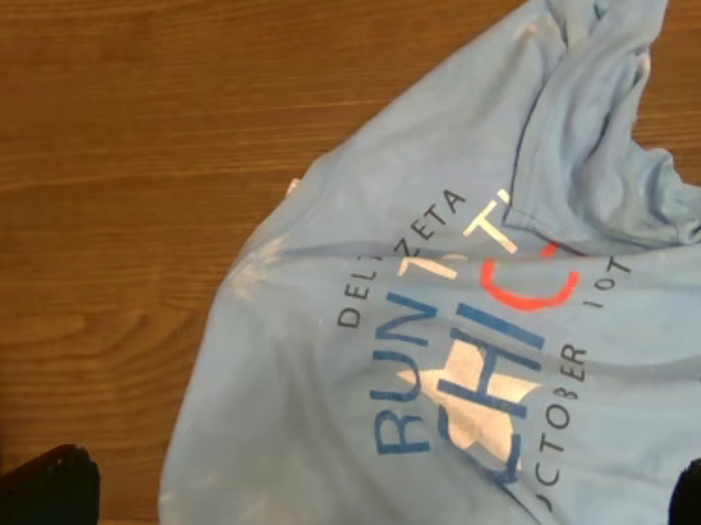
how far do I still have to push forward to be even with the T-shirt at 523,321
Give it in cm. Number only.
24
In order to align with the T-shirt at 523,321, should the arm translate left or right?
right
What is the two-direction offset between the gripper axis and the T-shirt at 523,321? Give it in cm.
right: 8; down: 12
